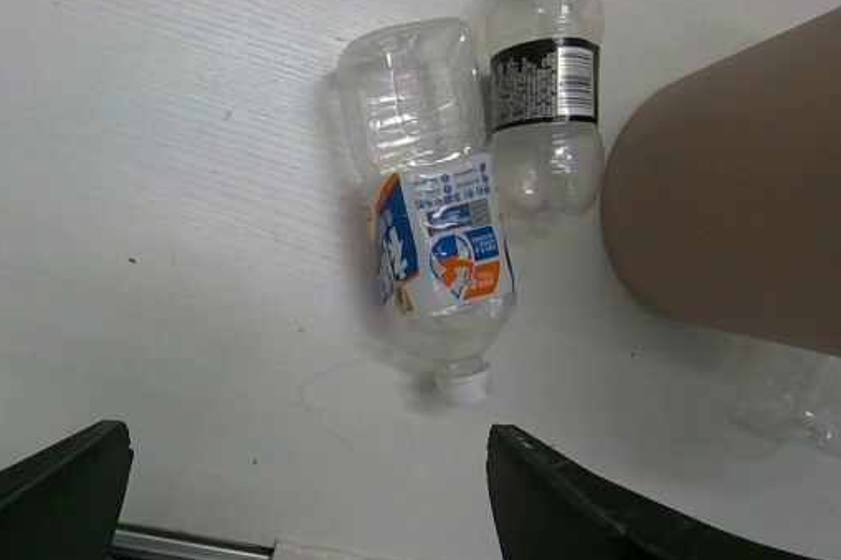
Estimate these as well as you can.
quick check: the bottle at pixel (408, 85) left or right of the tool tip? right
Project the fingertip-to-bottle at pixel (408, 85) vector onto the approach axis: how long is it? 22.4cm
